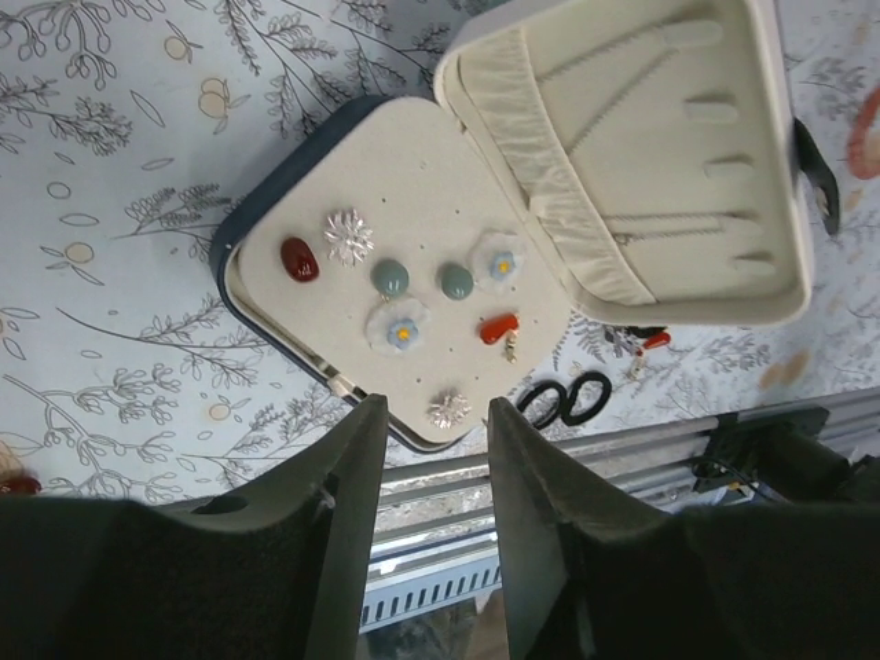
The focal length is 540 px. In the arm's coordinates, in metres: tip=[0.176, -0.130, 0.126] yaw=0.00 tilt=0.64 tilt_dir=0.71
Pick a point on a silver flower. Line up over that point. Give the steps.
Silver flower: pixel (347, 237)
Spot straight below the gripper: (329, 300)
Gap right in the image ≈ 0.009 m
Gap up in the image ≈ 0.025 m
Image right, in the arm's axes = (cos(yaw), sin(yaw)) = (cos(0.00), sin(0.00)) = (1.000, 0.000)
Image up, in the arm's axes = (-sin(yaw), cos(yaw)) = (0.000, 1.000)
Move = gap right × image right + gap up × image up = 0.009 × (1.000, 0.000) + 0.025 × (0.000, 1.000) = (0.009, 0.025) m
New position = tip + move = (0.176, -0.130) + (0.009, 0.025) = (0.185, -0.105) m
Length of the move = √(0.009² + 0.025²) = 0.027 m
Lined up to begin with (within 0.02 m)? 0.027 ≥ 0.02, so no
